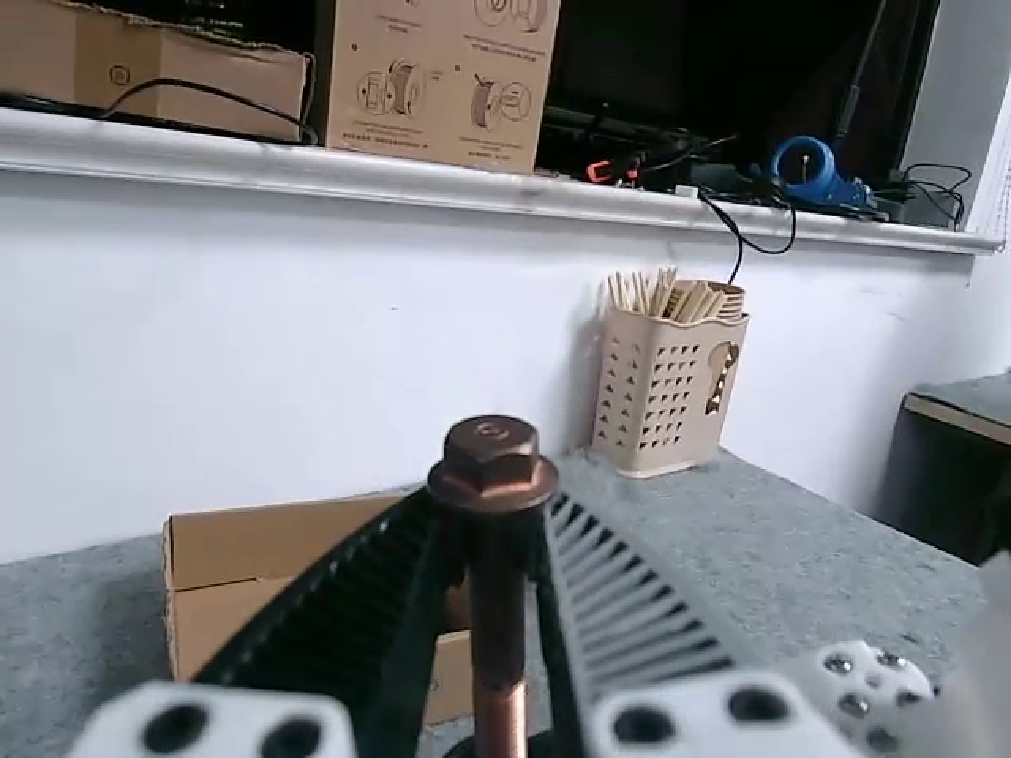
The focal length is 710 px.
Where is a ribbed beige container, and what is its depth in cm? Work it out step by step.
Position in the image: (668, 371)
Edge pixels: (599, 386), (726, 400)
Apparent span = sqrt((726 - 599)**2 + (400 - 386)**2) = 128 px
Actual span ~ 12.1 cm
Depth = focal length * actual span / apparent span = 710 * 12.1 / 128 = 67.1 cm
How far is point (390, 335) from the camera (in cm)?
54.3
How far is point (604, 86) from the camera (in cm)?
67.5
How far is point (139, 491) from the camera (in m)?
0.47
